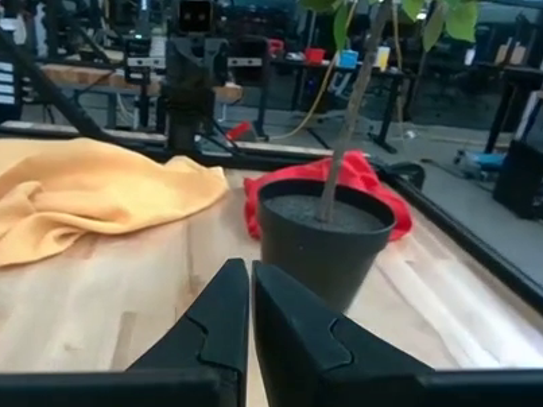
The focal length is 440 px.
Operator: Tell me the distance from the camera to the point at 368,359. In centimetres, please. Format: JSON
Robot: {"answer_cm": 6.3}
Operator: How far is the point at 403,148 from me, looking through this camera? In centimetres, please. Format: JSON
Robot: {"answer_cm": 489.0}
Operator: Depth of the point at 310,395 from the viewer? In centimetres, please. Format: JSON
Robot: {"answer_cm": 6.5}
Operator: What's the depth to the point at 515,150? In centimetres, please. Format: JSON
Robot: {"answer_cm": 373.2}
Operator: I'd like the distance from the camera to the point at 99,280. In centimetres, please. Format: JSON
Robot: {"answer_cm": 39.5}
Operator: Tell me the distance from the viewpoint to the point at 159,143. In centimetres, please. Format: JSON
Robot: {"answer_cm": 77.9}
